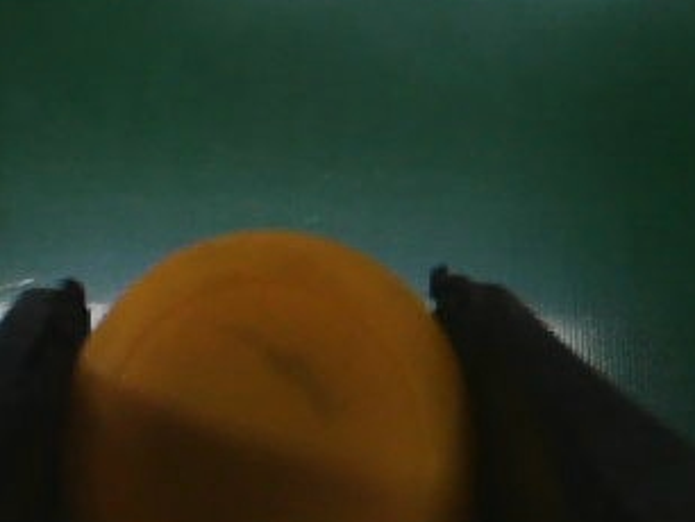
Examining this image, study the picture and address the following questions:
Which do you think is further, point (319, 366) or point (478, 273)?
point (478, 273)

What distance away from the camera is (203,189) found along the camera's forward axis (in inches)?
9.11

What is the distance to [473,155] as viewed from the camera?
0.234 meters

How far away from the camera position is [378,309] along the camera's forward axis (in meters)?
0.111

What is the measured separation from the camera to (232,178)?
0.232 m

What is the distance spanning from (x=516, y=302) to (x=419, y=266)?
0.376 feet

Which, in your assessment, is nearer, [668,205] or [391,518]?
[391,518]

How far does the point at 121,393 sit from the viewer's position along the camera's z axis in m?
0.108

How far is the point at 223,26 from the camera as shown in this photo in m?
0.233

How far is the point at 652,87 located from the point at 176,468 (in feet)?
0.532

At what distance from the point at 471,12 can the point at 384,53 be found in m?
0.021

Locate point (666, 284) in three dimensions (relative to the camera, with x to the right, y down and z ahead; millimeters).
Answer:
(64, 4, 234)

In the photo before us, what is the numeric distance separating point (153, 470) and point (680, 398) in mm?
150

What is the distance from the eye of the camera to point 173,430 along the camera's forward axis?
0.107 meters

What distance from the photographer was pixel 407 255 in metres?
0.232

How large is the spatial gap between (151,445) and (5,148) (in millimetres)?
140

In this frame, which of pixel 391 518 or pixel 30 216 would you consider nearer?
pixel 391 518

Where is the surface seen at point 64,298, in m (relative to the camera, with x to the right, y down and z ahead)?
(-0.031, 0.004, 0.121)

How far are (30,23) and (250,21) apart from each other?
48 mm

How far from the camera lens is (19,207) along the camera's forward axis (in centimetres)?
22.9

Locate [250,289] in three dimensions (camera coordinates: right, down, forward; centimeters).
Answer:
(-0.9, 0.3, 10.9)
